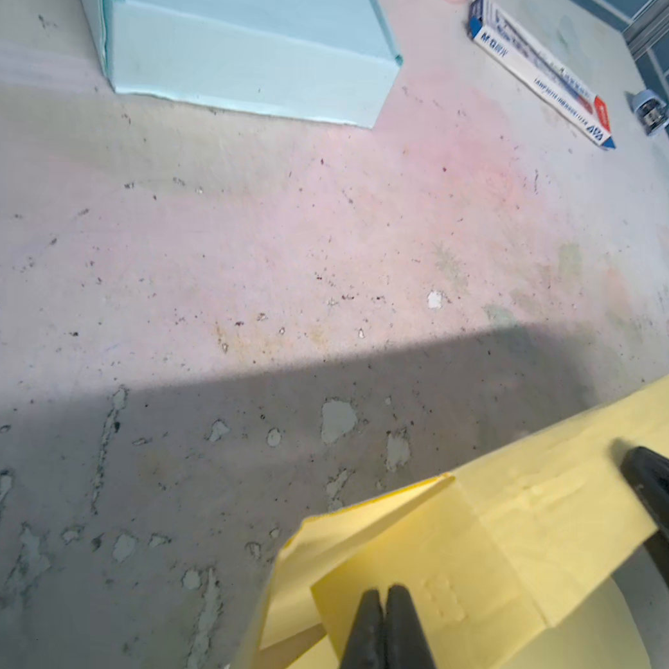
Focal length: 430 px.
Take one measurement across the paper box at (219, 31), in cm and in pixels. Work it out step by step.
Actual span ≈ 15.6 cm
Opposite edges: (90, 31), (390, 31)
Span in pixels = 390 − 90 = 300 px
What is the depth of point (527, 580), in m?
0.102
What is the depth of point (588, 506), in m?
0.125
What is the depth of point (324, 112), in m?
0.258
